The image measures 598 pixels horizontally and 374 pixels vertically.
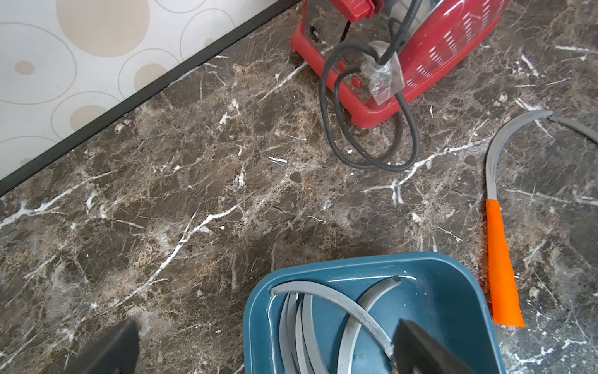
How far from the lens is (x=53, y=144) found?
0.359 metres

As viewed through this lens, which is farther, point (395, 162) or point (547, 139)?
point (547, 139)

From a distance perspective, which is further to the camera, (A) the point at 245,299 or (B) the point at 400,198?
(B) the point at 400,198

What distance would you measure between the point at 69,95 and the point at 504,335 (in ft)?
2.106

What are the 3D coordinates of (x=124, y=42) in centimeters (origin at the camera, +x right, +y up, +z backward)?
(-24.1, 18.6, -32.8)

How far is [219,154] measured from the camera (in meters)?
0.365

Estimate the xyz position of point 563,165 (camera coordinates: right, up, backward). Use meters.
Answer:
(0.362, 0.028, -0.410)

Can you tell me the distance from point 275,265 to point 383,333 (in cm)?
14.6

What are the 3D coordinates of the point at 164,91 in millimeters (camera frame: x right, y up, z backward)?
(-209, 138, -377)

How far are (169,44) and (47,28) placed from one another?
150 mm

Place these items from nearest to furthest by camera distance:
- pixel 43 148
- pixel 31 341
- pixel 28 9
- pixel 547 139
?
pixel 28 9 < pixel 31 341 < pixel 43 148 < pixel 547 139

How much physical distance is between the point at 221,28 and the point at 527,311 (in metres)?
0.573

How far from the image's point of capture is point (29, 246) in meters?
0.311

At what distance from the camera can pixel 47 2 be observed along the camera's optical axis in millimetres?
243

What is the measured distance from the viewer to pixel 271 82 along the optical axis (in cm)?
39.7

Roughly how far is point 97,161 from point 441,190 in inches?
19.28

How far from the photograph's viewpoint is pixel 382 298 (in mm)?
343

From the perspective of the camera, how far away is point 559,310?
366 millimetres

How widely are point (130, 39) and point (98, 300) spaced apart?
1.085 feet

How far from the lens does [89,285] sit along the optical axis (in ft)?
1.014

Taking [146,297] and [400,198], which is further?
[400,198]

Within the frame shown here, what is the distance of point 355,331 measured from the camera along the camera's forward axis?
0.323 metres

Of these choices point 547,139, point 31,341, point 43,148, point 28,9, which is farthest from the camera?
point 547,139
